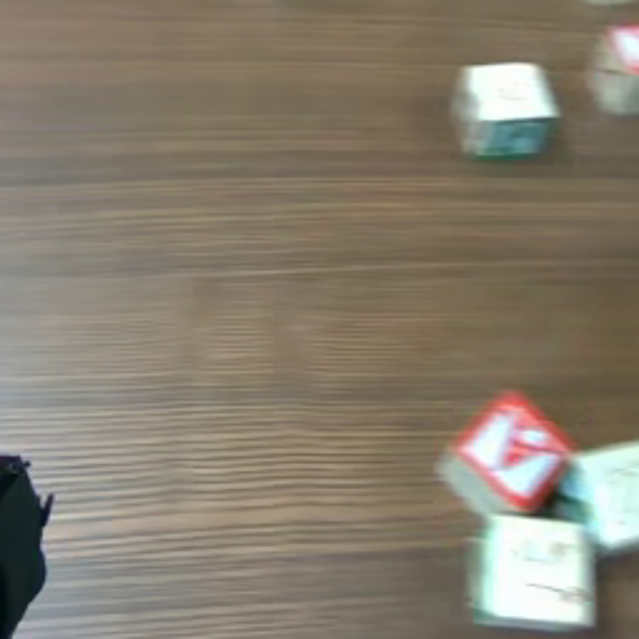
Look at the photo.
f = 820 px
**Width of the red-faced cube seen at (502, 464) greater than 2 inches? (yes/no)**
No.

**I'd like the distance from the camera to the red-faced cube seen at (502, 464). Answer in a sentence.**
The depth is 10.4 inches.

